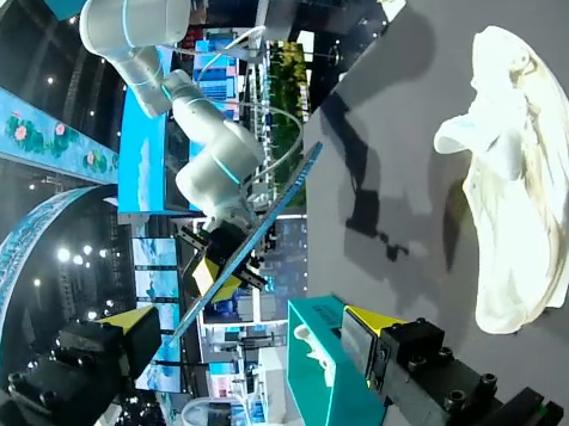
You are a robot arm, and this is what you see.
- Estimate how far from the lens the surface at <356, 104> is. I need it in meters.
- 0.552 m
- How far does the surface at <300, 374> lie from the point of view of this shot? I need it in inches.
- 27.8 in
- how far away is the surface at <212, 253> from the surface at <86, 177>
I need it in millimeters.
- 6070 mm
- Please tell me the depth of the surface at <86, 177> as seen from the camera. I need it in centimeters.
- 442.4 cm
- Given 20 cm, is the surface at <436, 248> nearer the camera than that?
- no
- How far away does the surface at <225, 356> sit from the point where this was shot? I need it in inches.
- 245.8 in
